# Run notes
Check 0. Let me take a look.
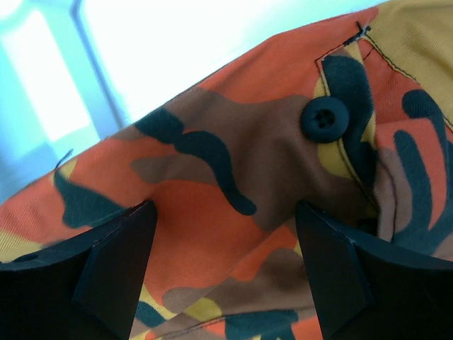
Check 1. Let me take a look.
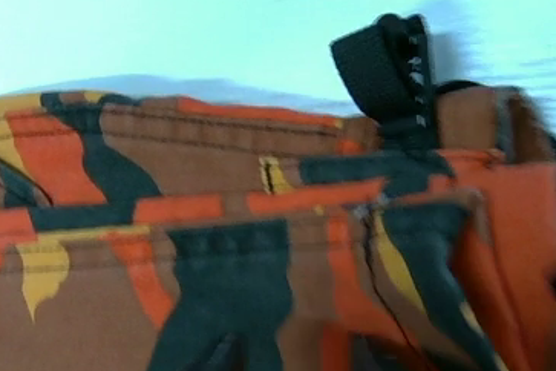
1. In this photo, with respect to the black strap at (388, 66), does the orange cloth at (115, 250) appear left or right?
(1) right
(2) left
2
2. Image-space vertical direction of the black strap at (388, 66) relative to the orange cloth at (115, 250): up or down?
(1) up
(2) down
1
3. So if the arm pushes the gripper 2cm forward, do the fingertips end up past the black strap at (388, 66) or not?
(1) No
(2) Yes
1
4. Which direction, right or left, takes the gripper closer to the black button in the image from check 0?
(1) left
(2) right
2
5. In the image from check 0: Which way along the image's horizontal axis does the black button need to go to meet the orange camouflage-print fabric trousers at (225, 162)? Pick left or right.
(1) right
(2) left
2
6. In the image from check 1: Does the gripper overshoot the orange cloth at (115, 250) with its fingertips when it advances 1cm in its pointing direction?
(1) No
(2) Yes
1
